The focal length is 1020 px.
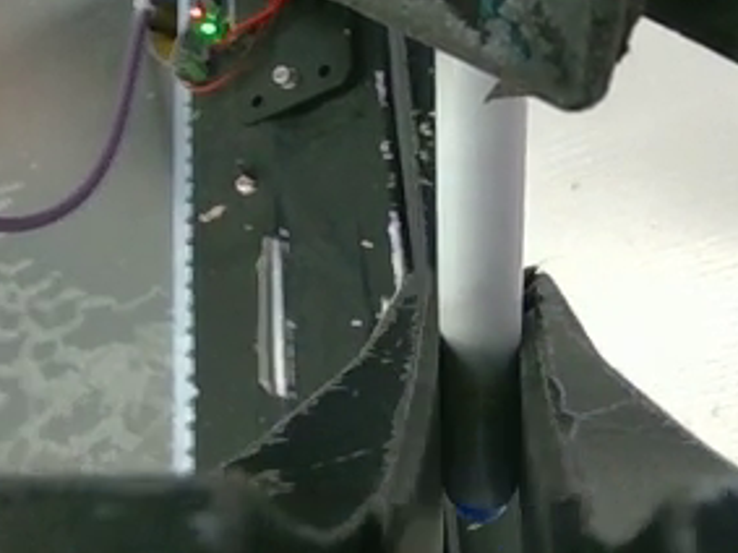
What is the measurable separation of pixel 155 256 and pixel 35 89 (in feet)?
0.552

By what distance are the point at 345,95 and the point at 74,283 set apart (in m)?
0.183

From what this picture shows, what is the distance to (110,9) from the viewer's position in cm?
58.8

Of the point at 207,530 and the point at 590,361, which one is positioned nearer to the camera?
the point at 207,530

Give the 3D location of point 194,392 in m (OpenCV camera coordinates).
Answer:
(-0.076, 0.050, 0.470)

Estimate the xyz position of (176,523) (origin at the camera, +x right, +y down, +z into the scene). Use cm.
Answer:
(-0.6, 0.8, 3.6)

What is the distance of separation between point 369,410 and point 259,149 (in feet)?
1.299

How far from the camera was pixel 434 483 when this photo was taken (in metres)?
0.106

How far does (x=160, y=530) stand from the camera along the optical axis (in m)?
0.036

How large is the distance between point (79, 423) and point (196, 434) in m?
0.080

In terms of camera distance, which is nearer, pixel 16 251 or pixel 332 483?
pixel 332 483

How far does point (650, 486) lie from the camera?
0.244 feet

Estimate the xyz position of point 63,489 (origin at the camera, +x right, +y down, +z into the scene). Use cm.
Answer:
(-1.0, 0.7, 3.8)

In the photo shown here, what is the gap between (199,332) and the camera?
47.6cm

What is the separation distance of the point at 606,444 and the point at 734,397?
0.261 metres

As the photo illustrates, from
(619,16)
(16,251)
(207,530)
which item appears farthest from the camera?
(16,251)

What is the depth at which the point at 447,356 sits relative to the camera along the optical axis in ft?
0.404

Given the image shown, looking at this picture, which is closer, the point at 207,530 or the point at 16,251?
the point at 207,530

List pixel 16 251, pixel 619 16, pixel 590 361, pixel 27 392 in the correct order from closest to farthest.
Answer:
pixel 619 16
pixel 590 361
pixel 27 392
pixel 16 251

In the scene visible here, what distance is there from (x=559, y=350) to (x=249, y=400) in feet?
1.144

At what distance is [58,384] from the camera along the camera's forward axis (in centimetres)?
52.8

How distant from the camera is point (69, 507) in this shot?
0.121 feet

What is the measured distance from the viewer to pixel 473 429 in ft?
0.414
